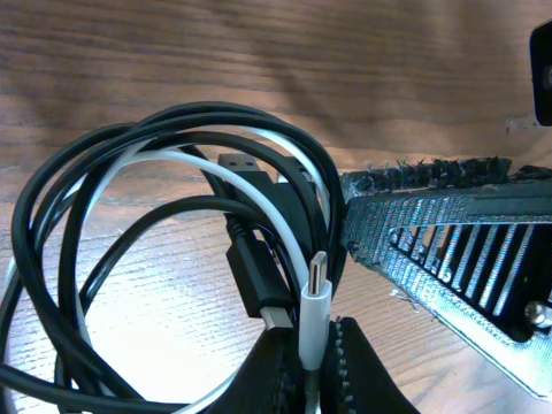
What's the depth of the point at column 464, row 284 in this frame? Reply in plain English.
The z-distance from the camera to the point at column 464, row 284 is 100 mm.
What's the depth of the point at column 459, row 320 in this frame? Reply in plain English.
The z-distance from the camera to the point at column 459, row 320 is 100 mm.
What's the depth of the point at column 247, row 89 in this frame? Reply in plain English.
The z-distance from the camera to the point at column 247, row 89 is 220 mm.
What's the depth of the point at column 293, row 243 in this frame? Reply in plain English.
The z-distance from the camera to the point at column 293, row 243 is 102 mm.
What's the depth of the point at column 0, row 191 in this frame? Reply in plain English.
The z-distance from the camera to the point at column 0, row 191 is 179 mm.
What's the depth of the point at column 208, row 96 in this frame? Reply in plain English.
The z-distance from the camera to the point at column 208, row 96 is 211 mm.
